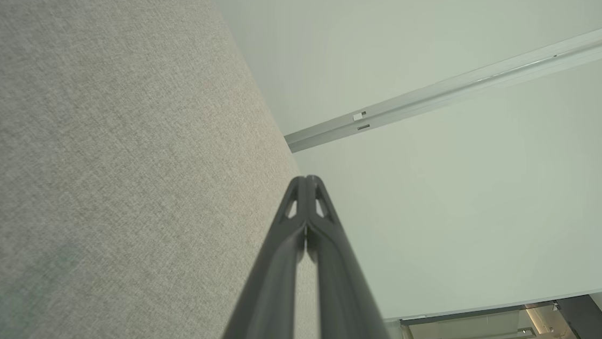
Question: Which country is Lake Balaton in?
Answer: Lake Balaton is in Hungary.

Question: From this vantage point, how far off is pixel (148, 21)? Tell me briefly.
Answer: The range from the camera to pixel (148, 21) is 212 millimeters.

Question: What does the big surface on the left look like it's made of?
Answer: woven fabric

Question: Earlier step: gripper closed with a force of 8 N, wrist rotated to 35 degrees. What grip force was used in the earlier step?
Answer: The gripper closed with a force of 8 N.

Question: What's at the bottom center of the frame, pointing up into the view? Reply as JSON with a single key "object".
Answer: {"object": "gripper fingers"}

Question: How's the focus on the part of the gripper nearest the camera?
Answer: soft and blurry

